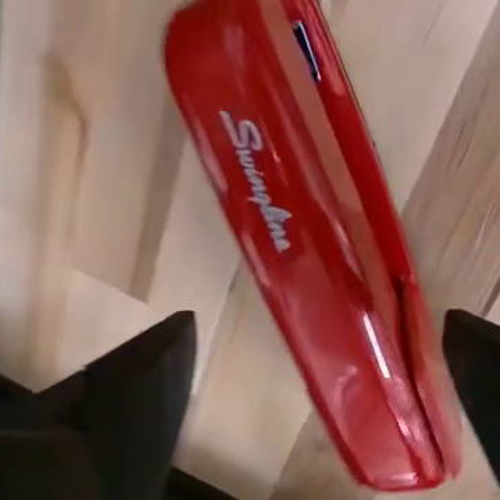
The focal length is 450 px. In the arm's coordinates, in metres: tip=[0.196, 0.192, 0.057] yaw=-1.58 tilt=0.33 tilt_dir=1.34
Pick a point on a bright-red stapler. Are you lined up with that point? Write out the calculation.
Bright-red stapler: at (304, 238)
Where the gripper would land: (333, 320)
Offset right in the image ≈ -0.007 m
Offset up in the image ≈ 0.021 m
Image right, in the arm's axes = (cos(yaw), sin(yaw)) = (cos(-1.58), sin(-1.58)) = (-0.009, -1.000)
Image up, in the arm's axes = (-sin(yaw), cos(yaw)) = (1.000, -0.009)
Move = offset right × image right + offset up × image up = -0.007 × (-0.009, -1.000) + 0.021 × (1.000, -0.009) = (0.021, 0.007) m
New position = tip + move = (0.196, 0.192) + (0.021, 0.007) = (0.217, 0.199) m
Distance to move = √(0.021² + 0.007²) = 0.022 m
Lined up (within 0.02 m)? 0.022 ≥ 0.02, so no
